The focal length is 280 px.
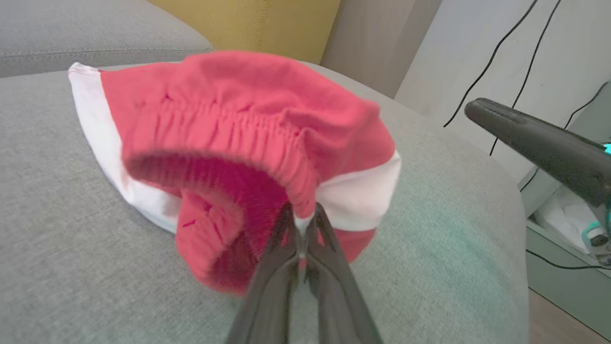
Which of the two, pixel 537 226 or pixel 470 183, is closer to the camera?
pixel 470 183

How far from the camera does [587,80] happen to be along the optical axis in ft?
2.409

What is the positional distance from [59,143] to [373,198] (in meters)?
0.198

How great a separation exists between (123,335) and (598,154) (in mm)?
222

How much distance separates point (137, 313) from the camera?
4.41 inches

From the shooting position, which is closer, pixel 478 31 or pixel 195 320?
pixel 195 320

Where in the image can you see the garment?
(243, 118)

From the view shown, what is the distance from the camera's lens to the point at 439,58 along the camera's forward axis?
918mm

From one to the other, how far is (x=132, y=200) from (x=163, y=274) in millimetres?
49

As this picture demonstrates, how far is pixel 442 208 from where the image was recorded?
0.925ft

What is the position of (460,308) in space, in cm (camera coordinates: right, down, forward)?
(10.9, 9.6, 18.9)

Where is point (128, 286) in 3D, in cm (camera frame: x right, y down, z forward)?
(-7.9, 5.1, 11.9)

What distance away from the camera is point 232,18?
0.625m

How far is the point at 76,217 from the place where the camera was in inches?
5.36

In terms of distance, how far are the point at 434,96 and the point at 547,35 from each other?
12.65 inches

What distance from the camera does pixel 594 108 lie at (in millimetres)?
714

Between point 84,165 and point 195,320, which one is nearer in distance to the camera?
point 195,320

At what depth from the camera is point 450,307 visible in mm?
186
